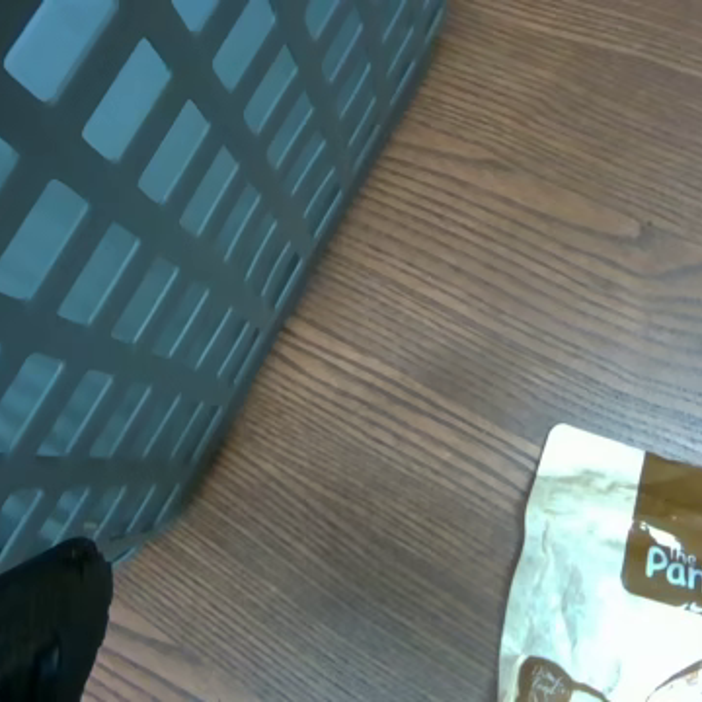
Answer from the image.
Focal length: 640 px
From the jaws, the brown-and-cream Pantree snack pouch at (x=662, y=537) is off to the right as seen in the photo.
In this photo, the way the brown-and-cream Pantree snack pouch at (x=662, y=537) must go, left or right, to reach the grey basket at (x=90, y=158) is left.
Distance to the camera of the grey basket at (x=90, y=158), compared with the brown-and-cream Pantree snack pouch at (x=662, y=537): closer.
